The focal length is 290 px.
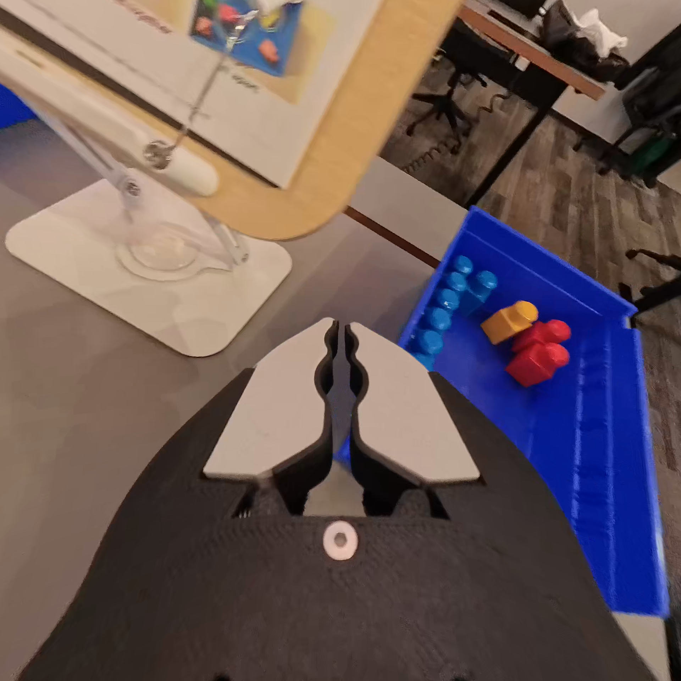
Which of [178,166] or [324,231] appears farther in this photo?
[324,231]

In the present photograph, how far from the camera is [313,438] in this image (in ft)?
0.239

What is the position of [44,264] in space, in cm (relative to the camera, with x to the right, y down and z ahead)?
(-27.0, -7.0, 26.1)

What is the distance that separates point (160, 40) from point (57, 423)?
254 millimetres

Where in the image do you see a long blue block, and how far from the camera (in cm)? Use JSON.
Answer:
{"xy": [442, 313], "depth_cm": 29.0}

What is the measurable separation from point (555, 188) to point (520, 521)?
3.374 metres

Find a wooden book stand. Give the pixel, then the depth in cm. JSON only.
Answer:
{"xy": [331, 166], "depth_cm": 13.5}

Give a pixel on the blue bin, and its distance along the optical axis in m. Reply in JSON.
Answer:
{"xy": [597, 460], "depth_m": 0.250}

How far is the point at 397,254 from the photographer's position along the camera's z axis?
40.0cm

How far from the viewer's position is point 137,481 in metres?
0.063

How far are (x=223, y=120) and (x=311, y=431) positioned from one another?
15.1 centimetres

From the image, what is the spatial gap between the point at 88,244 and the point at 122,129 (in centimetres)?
22.1

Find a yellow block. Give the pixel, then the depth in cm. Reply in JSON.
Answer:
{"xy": [510, 321], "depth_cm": 34.2}

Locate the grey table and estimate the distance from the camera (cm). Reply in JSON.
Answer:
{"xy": [92, 387], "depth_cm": 23.2}

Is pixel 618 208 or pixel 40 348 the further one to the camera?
pixel 618 208

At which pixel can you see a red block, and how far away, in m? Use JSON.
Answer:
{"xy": [540, 350], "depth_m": 0.322}

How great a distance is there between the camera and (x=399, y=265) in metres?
0.392

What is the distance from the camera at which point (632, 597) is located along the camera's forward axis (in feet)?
0.609

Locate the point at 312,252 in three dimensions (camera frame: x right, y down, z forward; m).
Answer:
(-0.035, -0.111, 0.361)

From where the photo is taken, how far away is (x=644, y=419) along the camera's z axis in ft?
0.789

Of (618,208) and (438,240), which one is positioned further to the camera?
(618,208)

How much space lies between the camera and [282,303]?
1.036 feet

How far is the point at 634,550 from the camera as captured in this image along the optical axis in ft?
0.651
